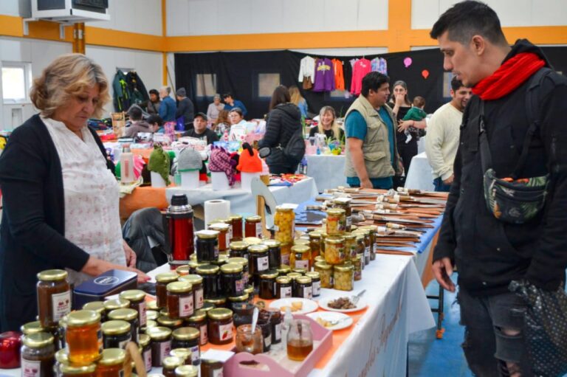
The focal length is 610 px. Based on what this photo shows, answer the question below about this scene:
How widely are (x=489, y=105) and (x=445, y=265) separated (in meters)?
0.60

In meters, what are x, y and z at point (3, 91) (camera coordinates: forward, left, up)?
(11.09, 5.09, 1.76)

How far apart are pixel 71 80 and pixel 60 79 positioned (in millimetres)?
39

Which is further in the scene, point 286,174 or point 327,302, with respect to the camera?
point 286,174

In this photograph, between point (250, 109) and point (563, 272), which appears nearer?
point (563, 272)

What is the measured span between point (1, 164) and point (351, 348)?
4.12ft

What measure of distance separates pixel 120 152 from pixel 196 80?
10618mm

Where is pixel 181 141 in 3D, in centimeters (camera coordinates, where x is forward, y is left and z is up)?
(657, 110, 51)

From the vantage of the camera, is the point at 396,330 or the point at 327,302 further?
the point at 396,330

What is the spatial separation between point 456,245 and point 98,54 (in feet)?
41.4

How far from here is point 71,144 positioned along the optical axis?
2145 mm

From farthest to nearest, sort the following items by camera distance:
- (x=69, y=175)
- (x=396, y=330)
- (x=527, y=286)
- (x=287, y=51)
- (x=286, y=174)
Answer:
1. (x=287, y=51)
2. (x=286, y=174)
3. (x=396, y=330)
4. (x=69, y=175)
5. (x=527, y=286)

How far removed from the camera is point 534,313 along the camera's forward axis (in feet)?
5.83

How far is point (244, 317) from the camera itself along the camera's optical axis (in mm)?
1702

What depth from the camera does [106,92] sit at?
224 cm

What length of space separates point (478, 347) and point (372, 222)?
135cm

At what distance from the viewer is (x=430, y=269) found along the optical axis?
11.6ft

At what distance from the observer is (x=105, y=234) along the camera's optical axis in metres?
2.22

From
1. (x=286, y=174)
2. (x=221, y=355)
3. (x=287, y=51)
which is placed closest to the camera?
(x=221, y=355)

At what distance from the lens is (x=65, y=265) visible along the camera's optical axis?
2021 mm

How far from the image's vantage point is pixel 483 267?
190 centimetres

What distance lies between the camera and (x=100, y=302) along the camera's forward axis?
4.86ft

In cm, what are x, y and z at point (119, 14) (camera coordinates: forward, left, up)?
(1431, 385, 409)
